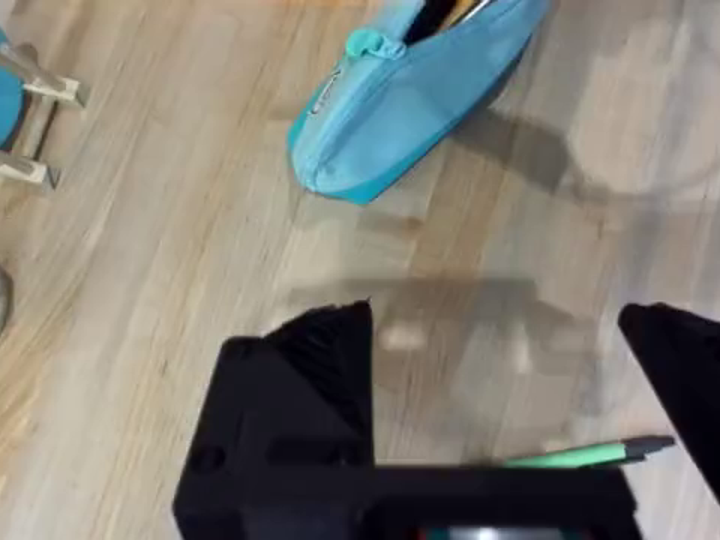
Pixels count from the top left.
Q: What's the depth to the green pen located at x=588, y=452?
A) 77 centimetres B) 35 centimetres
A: B
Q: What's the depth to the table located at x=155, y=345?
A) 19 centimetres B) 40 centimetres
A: B
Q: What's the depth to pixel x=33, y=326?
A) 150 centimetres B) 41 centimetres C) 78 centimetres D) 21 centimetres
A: B
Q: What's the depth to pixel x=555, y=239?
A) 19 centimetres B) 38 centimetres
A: B
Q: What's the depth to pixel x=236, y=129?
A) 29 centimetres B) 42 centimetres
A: B
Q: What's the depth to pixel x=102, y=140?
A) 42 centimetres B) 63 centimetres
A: A
